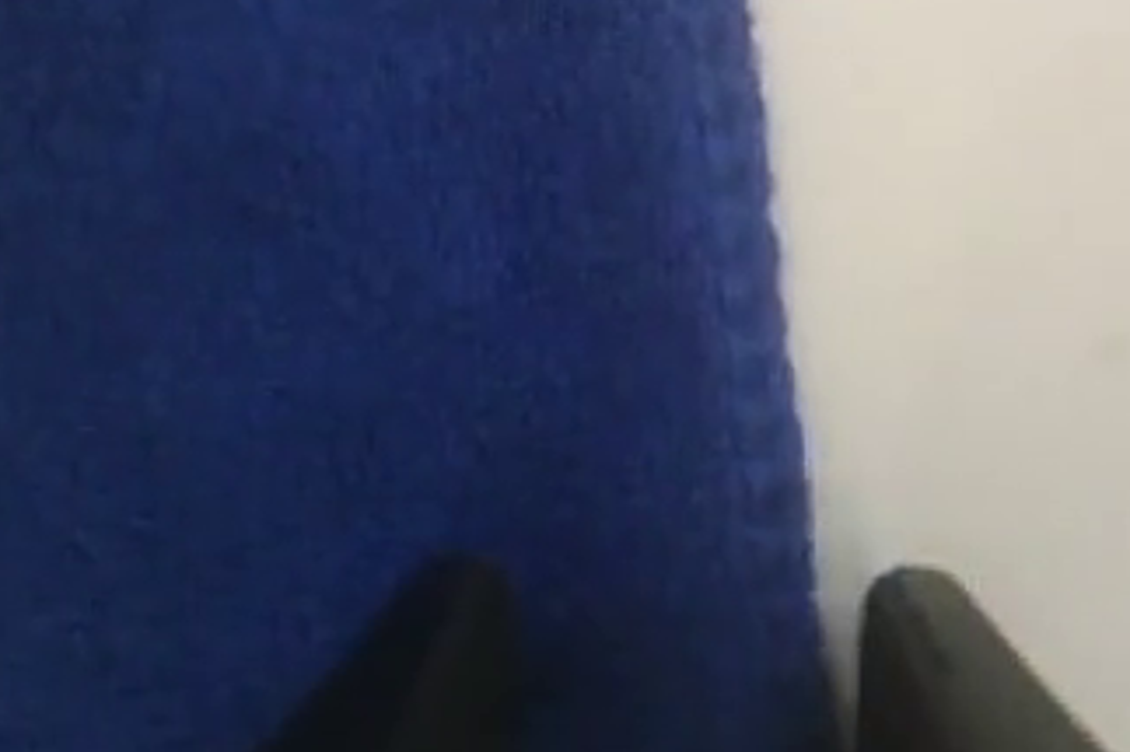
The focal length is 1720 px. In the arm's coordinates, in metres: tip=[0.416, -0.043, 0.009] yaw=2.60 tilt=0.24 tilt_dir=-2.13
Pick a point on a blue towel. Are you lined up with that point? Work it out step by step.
Blue towel: at (166, 162)
Going straight down, the gripper lands at: (669, 694)
Offset right in the image: about -0.033 m
Offset up in the image: about 0.037 m
Image right, in the arm's axes = (cos(yaw), sin(yaw)) = (cos(2.60), sin(2.60)) = (-0.857, 0.516)
Image up, in the arm's axes = (-sin(yaw), cos(yaw)) = (-0.516, -0.857)
Move = offset right * image right + offset up * image up = -0.033 * (-0.857, 0.516) + 0.037 * (-0.516, -0.857) = (0.009, -0.049) m
New position = tip + move = (0.416, -0.043) + (0.009, -0.049) = (0.425, -0.092) m
Distance to move = sqrt(0.009^2 + (-0.049)^2) = 0.050 m
Lined up (within 0.02 m)? 0.050 >= 0.02, so no
